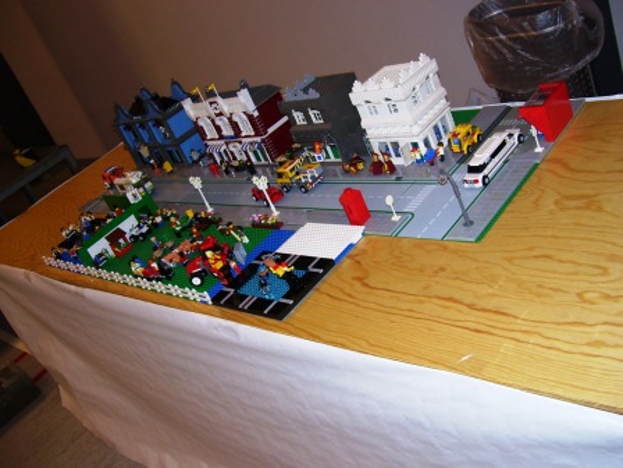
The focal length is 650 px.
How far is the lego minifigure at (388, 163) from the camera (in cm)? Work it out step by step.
Endpoints: (386, 153), (390, 174)
Real span ≈ 5.0 cm
Span in pixels = √((390 − 386)² + (174 − 153)²) = 21 px
Depth = focal length × real span ÷ span in pixels = 650 × 5.0 ÷ 21 = 154.8 cm
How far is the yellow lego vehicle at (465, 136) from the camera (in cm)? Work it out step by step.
Endpoints: (447, 138), (481, 138)
Real span ≈ 7.4 cm
Span in pixels = 481 − 447 = 34 px
Depth = focal length × real span ÷ span in pixels = 650 × 7.4 ÷ 34 = 141.5 cm
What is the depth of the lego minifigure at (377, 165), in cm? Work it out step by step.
Endpoints: (376, 152), (376, 175)
Real span ≈ 5.3 cm
Span in pixels = 175 − 152 = 23 px
Depth = focal length × real span ÷ span in pixels = 650 × 5.3 ÷ 23 = 149.8 cm
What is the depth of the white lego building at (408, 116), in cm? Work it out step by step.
Endpoints: (388, 65), (424, 155)
Real span ≈ 22.3 cm
Span in pixels = √((424 − 388)² + (155 − 65)²) = 97 px
Depth = focal length × real span ÷ span in pixels = 650 × 22.3 ÷ 97 = 149.4 cm
